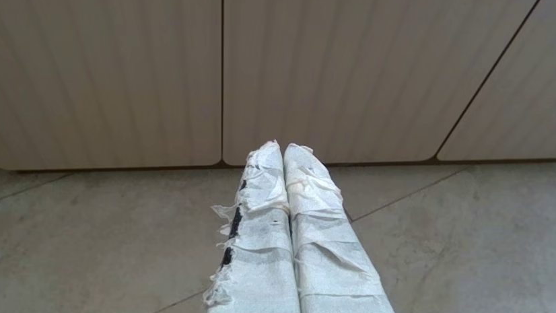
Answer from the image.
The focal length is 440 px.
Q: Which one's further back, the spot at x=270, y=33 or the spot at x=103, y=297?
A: spot at x=103, y=297
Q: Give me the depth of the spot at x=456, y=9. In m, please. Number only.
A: 0.612
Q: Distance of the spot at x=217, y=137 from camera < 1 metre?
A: yes
